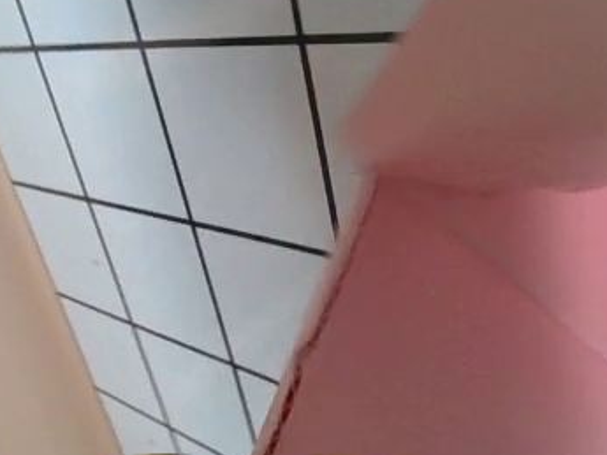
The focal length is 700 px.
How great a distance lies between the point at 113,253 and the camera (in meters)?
0.45

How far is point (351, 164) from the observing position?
0.29 metres

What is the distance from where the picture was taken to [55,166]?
0.45 metres

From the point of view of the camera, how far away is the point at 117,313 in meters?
0.49

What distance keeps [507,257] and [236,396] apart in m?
0.29

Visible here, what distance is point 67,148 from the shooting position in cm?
42.4

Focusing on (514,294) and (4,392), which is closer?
(514,294)

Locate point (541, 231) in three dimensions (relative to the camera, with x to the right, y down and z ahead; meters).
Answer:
(0.064, 0.001, 0.196)

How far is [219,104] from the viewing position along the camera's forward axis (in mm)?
320

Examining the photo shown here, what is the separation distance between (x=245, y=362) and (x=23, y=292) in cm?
24.9

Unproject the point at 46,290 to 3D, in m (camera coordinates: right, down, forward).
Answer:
(-0.212, 0.052, 0.557)

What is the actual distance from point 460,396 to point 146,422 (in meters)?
0.44

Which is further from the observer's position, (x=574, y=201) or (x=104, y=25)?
(x=104, y=25)

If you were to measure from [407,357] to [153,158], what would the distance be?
0.25 m

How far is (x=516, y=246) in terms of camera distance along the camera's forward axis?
0.620ft

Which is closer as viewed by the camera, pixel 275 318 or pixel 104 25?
pixel 104 25

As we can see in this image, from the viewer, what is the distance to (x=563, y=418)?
19.1 cm

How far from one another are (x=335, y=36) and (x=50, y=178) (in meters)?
0.27

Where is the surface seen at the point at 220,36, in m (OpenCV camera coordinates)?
(-0.036, -0.083, 0.298)

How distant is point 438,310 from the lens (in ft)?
0.55

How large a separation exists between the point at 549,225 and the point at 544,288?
18 mm

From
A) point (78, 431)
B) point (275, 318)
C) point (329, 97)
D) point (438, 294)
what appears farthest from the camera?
point (78, 431)

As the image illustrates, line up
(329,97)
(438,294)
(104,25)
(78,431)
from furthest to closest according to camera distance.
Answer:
(78,431)
(104,25)
(329,97)
(438,294)
